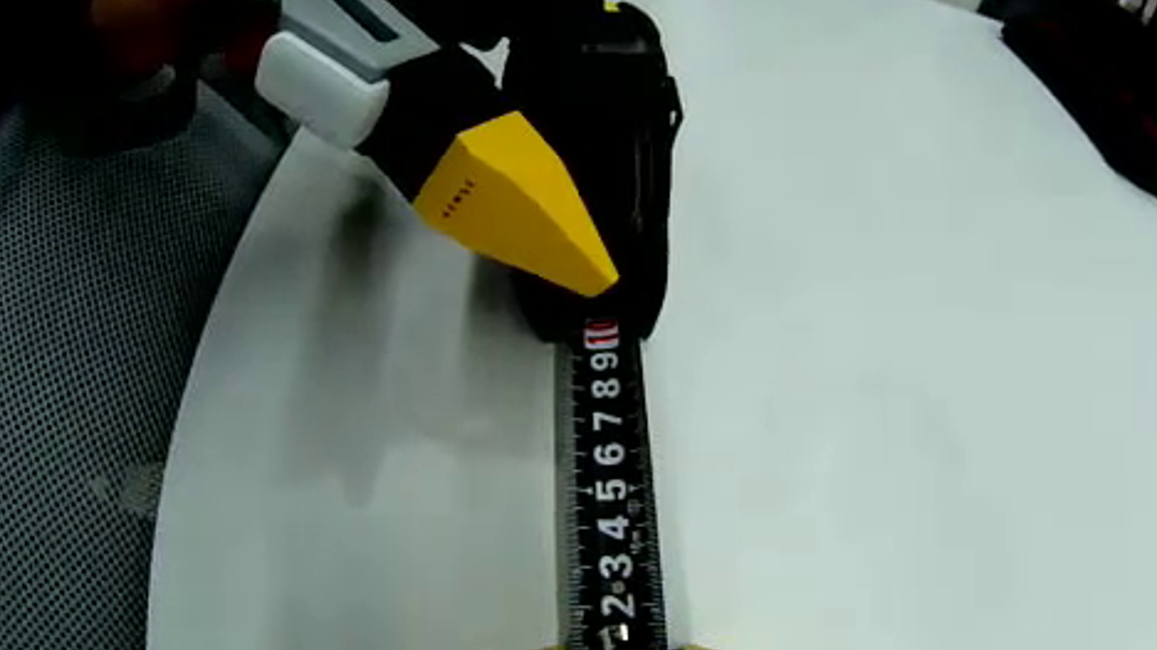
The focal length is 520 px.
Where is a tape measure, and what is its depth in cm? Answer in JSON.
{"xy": [604, 441], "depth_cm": 12.8}
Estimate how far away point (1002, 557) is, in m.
0.132
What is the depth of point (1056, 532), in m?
0.132
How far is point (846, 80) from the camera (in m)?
0.258
